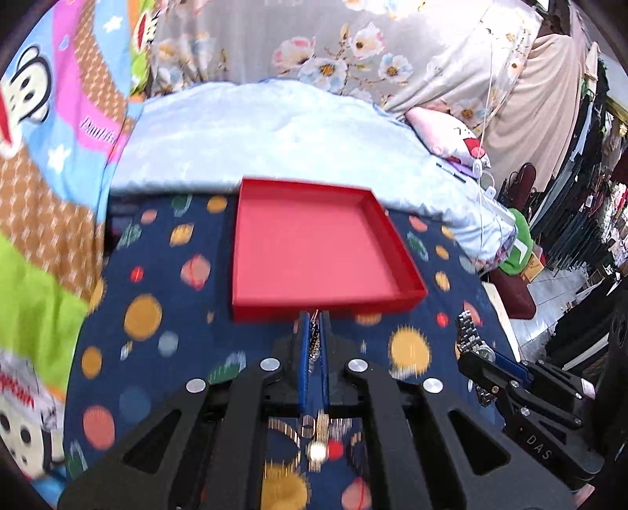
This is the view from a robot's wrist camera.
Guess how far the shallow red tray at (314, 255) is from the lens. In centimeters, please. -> Around 36.0 centimeters
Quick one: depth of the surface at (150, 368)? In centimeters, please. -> Around 19.3 centimeters
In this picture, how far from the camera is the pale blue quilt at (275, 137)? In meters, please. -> Around 0.546 meters
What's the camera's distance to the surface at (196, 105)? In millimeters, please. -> Around 628 millimeters
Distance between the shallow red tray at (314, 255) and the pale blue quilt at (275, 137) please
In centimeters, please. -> Around 35.9 centimeters
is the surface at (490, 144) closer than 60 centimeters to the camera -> No
